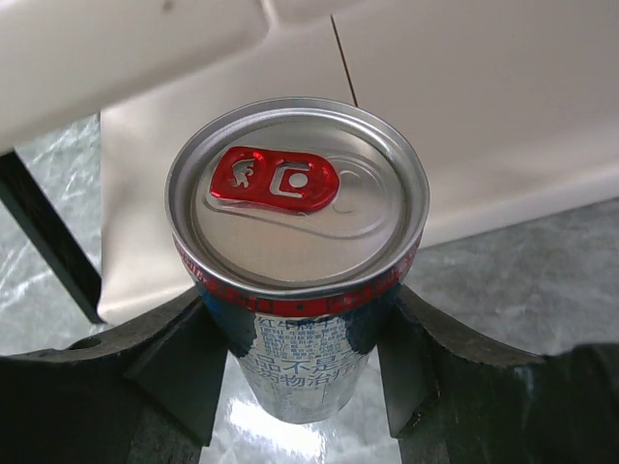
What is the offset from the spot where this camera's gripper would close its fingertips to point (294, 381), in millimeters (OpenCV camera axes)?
(-1, 23, -46)

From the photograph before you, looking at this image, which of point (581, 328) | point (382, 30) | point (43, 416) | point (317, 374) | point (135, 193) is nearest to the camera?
point (43, 416)

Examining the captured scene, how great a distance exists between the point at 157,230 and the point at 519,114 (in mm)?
272

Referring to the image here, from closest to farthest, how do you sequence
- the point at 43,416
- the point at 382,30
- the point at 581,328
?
the point at 43,416 → the point at 581,328 → the point at 382,30

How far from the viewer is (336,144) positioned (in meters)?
0.09

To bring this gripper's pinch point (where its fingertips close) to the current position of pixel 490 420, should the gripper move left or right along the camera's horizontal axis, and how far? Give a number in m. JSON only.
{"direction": "right", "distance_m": 0.030}

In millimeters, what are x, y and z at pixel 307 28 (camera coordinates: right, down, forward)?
(-8, -166, 311)

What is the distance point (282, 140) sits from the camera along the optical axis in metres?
0.09

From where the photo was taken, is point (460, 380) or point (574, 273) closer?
point (460, 380)

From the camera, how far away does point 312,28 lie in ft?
1.02

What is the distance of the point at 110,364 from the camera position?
6.2 centimetres

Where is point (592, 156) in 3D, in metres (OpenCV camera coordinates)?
(0.162, -0.044, 0.222)

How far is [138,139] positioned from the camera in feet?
1.09

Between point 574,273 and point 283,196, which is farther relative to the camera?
point 574,273

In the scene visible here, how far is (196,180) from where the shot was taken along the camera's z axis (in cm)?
8.3

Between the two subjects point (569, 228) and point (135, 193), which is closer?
point (569, 228)

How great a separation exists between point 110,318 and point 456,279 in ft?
0.84

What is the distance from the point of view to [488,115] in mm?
246

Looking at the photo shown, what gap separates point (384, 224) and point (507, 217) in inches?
7.67

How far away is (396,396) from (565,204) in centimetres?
19.5

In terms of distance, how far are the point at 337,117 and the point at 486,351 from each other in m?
0.06

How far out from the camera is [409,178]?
0.08m

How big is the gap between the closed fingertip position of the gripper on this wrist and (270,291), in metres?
0.08

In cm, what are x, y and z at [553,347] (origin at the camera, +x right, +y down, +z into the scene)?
(14.0, 6.9, 22.2)

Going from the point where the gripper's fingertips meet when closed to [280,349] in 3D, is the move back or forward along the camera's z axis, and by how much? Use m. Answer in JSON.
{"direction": "back", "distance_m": 0.062}

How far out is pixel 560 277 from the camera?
0.757ft

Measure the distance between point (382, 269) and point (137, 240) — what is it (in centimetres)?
27.6
